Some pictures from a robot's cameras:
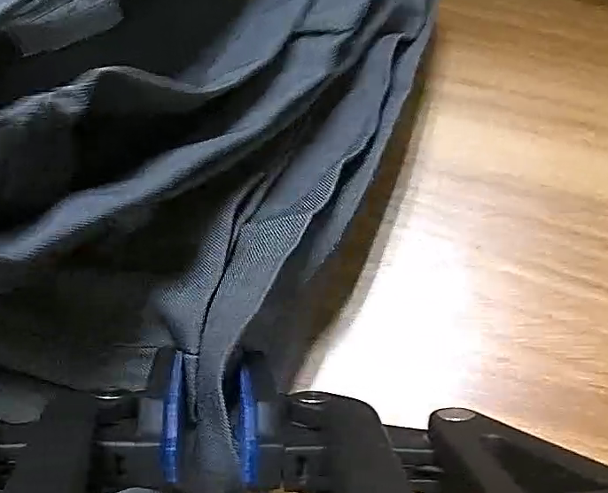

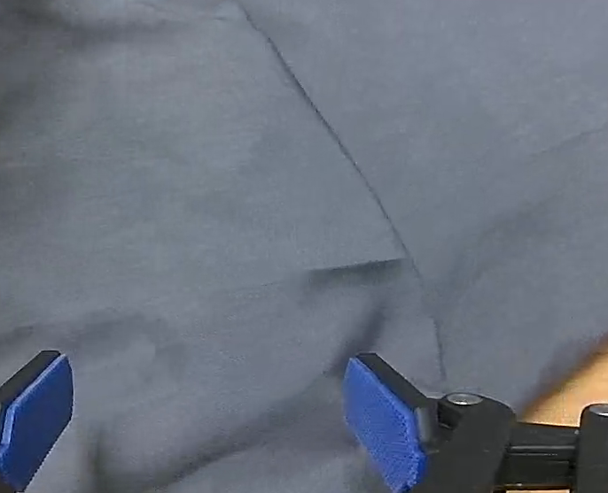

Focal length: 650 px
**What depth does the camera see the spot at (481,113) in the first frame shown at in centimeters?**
The camera is 24.1 centimetres from the spot at (481,113) in the first frame shown.

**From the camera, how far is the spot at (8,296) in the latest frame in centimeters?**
The camera is 20.8 centimetres from the spot at (8,296) in the latest frame.

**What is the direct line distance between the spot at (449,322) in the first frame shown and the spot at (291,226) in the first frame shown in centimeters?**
I'd say 6.7 centimetres.

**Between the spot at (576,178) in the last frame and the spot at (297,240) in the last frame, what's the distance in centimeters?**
approx 12.1 centimetres

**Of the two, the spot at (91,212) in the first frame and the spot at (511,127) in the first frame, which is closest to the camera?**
The spot at (91,212) in the first frame, I think.

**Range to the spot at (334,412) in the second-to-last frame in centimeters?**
Looks like 9.6 centimetres.

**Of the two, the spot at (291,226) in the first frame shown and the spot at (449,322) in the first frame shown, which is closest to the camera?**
The spot at (291,226) in the first frame shown is in front.

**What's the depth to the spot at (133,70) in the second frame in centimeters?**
Roughly 24.5 centimetres.

